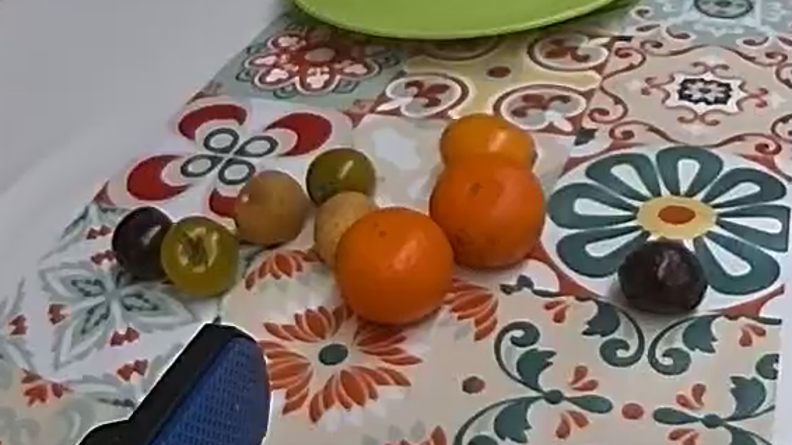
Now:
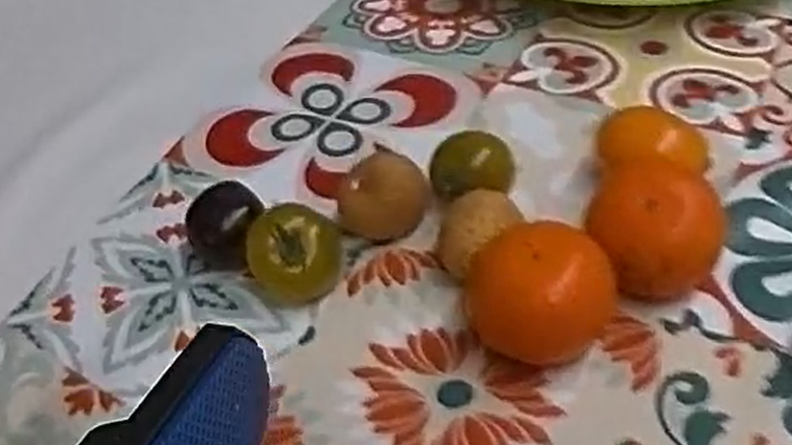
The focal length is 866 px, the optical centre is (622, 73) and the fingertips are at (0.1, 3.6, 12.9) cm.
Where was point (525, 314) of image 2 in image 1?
[376, 281]
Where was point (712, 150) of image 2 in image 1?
[540, 147]
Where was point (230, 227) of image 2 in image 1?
[148, 242]
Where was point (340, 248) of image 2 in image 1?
[238, 253]
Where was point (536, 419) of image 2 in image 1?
[397, 367]
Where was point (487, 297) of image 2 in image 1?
[347, 272]
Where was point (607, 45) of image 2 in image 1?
[459, 73]
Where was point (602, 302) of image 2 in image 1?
[440, 269]
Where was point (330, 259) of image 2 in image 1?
[230, 261]
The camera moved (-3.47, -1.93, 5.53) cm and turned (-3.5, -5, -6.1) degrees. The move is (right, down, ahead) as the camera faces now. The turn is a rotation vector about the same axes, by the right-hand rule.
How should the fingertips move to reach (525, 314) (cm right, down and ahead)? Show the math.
Same point in image 1: (376, 281)
Lens distortion: small
Without the rotation = (376, 281) rotated by (3.5, 5, 6.1) degrees = (441, 200)
Disparity in y = 200 - 314 = -114 px
Pixels from centre = 200 - 73 = 127 px
Depth = (focal length * move down - pixels from centre * move ahead) / disparity = (866 * (-1.93) - 127 * 5.53) / (-114) = (-1671.38 - 702.31) / (-114) = -2373.69 / (-114) = 20.8 cm
Right of the camera: about -2.4 cm
Down from the camera: about 6.0 cm
From the fingertips = (right, down, depth) - fingertips = (-2.4, 6.0, 20.8) - (0.1, 3.6, 12.9) = (-2.5, 2.4, 7.9) cm
Between the fingers? no
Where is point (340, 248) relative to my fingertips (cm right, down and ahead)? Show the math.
Same point in image 1: (238, 253)
Lens distortion: significant, but it mostly cancels in the depth
Without the rotation = (238, 253) rotated by (3.5, 5, 6.1) degrees = (315, 157)
Disparity in y = 157 - 248 = -91 px
Pixels from centre = 157 - 73 = 84 px
Depth = (focal length * move down - pixels from centre * move ahead) / disparity = (866 * (-1.93) - 84 * 5.53) / (-91) = (-1671.38 - 464.52) / (-91) = -2135.9 / (-91) = 23.5 cm
Right of the camera: about -8.1 cm
Down from the camera: about 5.0 cm
From the fingertips = (right, down, depth) - fingertips = (-8.1, 5.0, 23.5) - (0.1, 3.6, 12.9) = (-8.2, 1.4, 10.6) cm
Between the fingers? no
